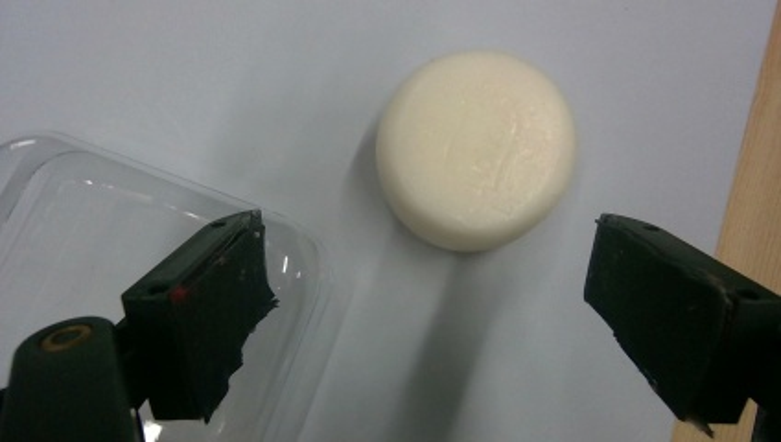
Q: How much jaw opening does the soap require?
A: Maybe 6.4 cm.
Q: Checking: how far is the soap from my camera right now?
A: It's roughly 12.6 cm from the lens.
